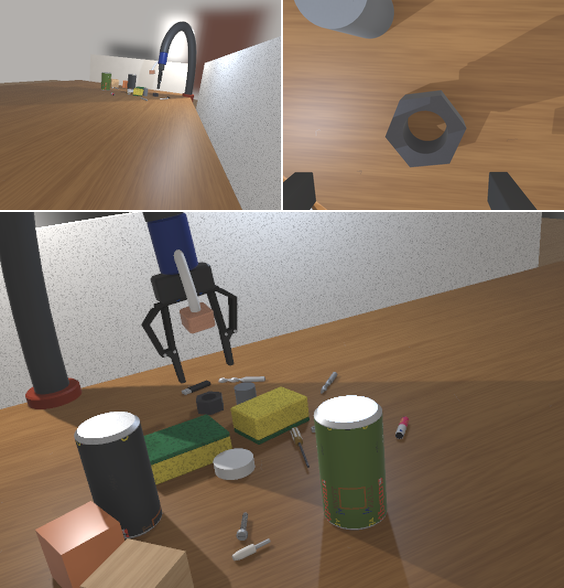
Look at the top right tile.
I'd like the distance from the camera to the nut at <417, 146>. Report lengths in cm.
13.7 centimetres
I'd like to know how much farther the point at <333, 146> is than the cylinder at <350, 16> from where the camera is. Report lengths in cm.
6.5 centimetres
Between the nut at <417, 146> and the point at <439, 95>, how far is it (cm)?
3.4 centimetres
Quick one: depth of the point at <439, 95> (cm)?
12.3 centimetres
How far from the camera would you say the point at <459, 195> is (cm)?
15.6 centimetres
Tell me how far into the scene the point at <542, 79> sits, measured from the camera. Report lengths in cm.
13.7 centimetres
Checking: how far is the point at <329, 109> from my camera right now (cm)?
15.0 centimetres
